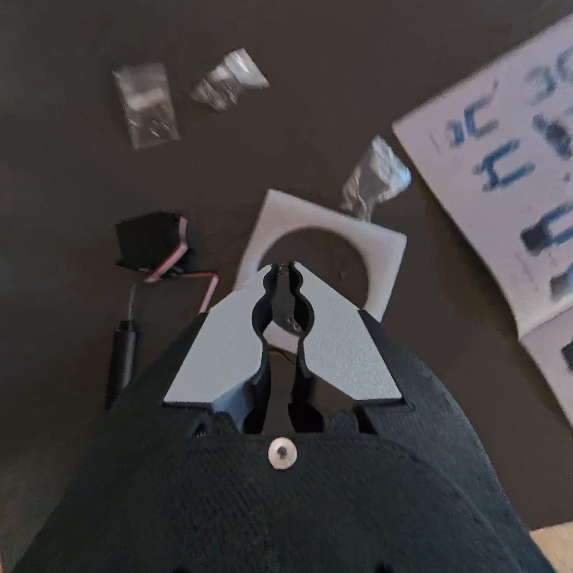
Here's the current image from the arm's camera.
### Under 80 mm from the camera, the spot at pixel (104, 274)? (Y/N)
N

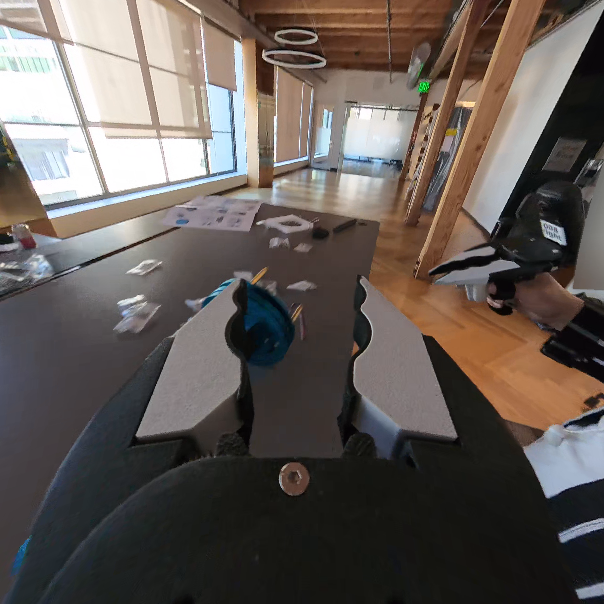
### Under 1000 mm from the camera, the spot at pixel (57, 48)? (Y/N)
N

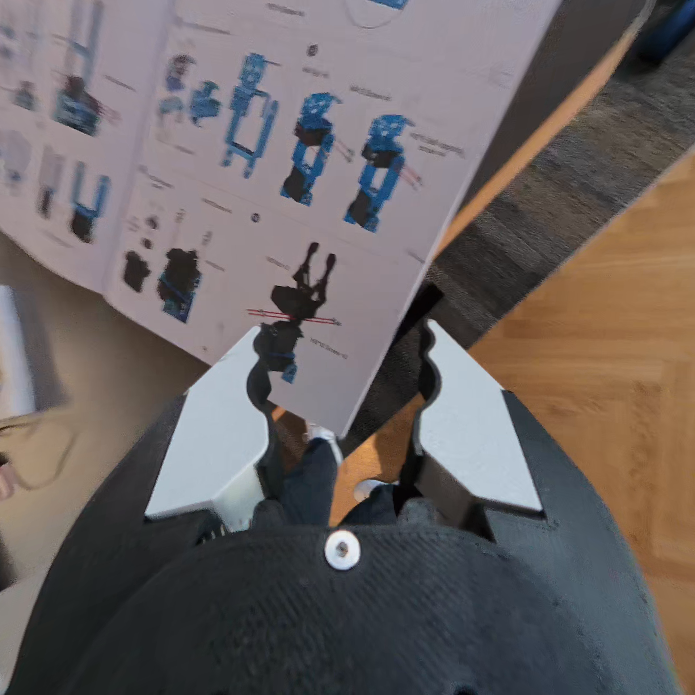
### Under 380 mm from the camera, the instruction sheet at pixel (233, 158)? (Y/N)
Y

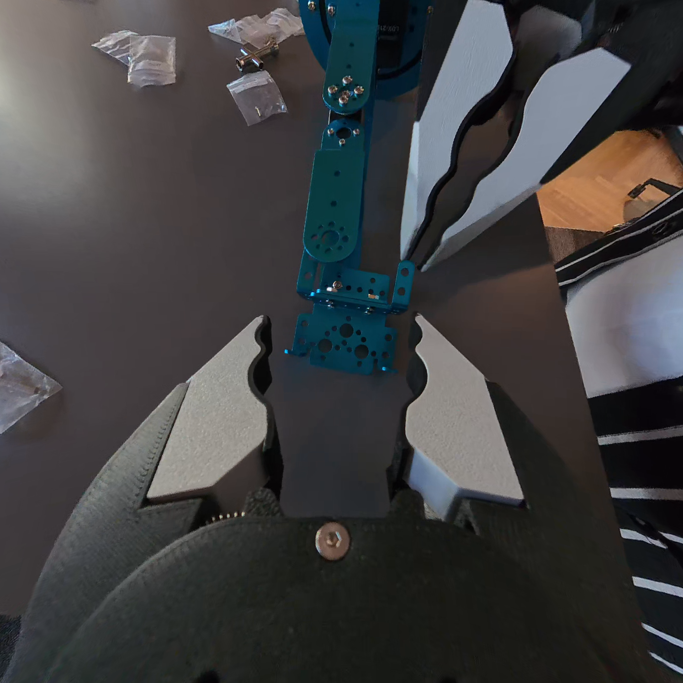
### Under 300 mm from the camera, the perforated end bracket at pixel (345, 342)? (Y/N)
Y

